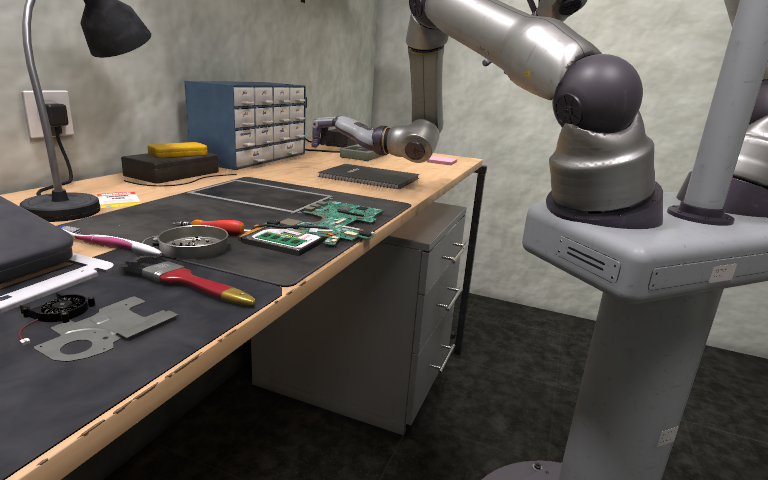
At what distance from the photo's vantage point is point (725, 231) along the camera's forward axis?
2.222 feet

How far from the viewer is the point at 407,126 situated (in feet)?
3.384

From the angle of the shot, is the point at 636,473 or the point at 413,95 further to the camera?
the point at 413,95

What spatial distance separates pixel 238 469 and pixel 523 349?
1.149 metres

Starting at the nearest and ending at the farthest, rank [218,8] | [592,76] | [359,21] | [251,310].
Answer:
[251,310] < [592,76] < [218,8] < [359,21]

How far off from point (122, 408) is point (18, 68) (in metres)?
0.793

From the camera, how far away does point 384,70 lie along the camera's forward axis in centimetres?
221.3

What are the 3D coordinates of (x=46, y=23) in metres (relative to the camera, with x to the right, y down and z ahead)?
(-0.615, -0.395, 0.872)

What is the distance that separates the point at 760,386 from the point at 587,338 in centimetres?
60.0

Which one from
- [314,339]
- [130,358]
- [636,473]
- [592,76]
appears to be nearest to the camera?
[130,358]

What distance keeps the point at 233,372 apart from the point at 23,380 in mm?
1314

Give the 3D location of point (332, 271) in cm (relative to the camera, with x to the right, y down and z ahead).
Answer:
(-6.9, 4.2, 64.4)

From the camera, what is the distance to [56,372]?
14.99 inches

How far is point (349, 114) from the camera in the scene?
2079mm

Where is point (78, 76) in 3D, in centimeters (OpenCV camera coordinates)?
(-60.3, -32.3, 94.4)

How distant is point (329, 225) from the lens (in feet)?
2.512

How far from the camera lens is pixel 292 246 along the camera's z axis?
0.654 metres

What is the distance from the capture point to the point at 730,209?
0.784m

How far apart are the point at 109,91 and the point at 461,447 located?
1263mm

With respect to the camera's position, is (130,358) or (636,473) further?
(636,473)

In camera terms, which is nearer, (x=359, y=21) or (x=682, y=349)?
(x=682, y=349)

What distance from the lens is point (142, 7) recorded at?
3.438ft

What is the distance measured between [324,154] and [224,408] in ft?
2.727
